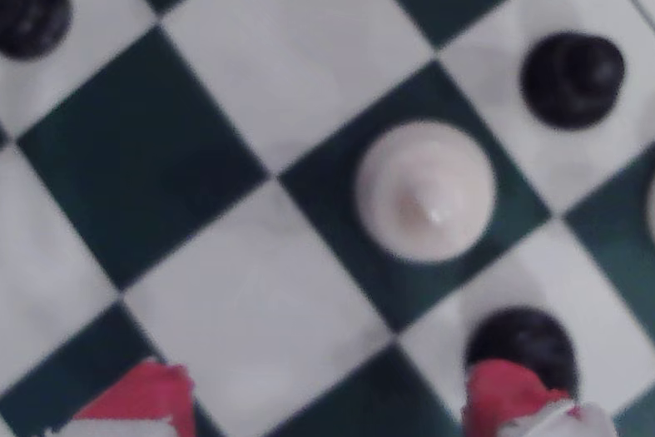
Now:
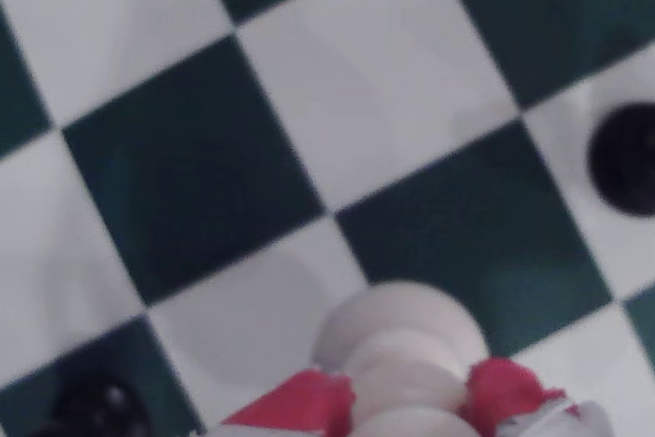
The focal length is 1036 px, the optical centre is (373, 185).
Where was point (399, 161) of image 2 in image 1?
[292, 396]
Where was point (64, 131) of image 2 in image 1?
out of view
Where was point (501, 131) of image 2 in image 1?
[381, 355]
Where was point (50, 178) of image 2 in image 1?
out of view
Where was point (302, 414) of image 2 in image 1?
on the gripper
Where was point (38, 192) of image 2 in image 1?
out of view
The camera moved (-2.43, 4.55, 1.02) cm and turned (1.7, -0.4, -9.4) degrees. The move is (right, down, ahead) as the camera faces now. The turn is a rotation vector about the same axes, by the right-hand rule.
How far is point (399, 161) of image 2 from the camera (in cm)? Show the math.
Same point in image 1: (292, 396)
Lens distortion: small
Without the rotation = (292, 396) rotated by (-1.7, 0.4, 9.4) degrees = (263, 412)
Disparity in y = 412 - 161 = 251 px
Pixels from centre = 412 - 185 = 227 px
Depth = (focal length * move down - pixels from centre * move ahead) / disparity = (1036 * 4.55 - 227 * 1.02) / 251 = (4713.8 - 231.54) / 251 = 4482.26 / 251 = 17.9 cm
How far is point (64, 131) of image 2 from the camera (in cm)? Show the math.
Same point in image 1: out of view, so can't triangulate
Depth by eye: about 17.7 cm
